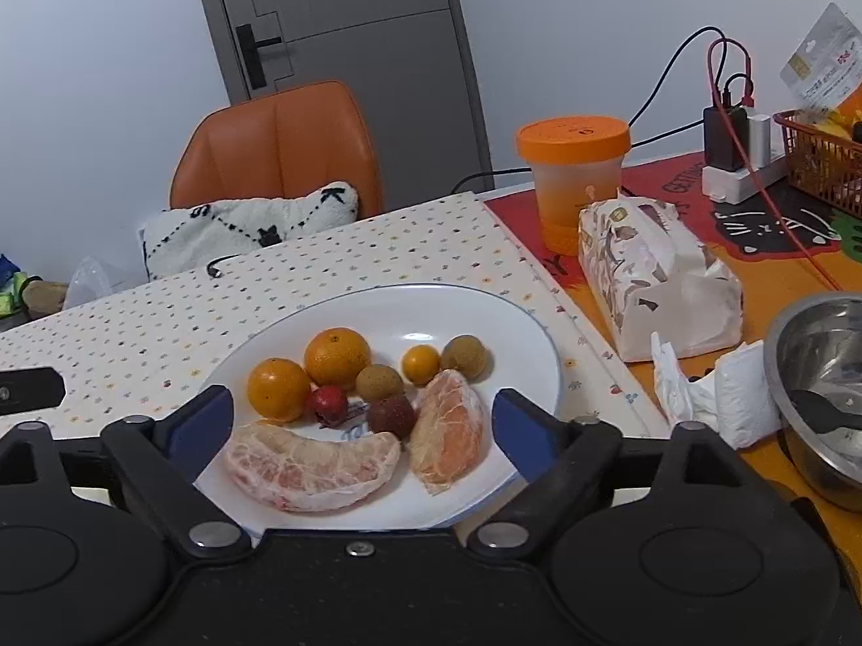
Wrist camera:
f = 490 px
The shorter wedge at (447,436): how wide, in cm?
Somewhere near 4.5cm.
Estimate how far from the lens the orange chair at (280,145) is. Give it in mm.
About 988mm.
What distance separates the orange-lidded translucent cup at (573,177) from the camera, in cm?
Around 36.1cm.
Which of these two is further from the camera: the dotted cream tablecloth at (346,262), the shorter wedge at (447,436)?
The dotted cream tablecloth, it's more distant.
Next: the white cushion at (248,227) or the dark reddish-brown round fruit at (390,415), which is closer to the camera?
The dark reddish-brown round fruit is closer.
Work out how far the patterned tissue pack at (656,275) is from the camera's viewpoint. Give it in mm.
Around 243mm.
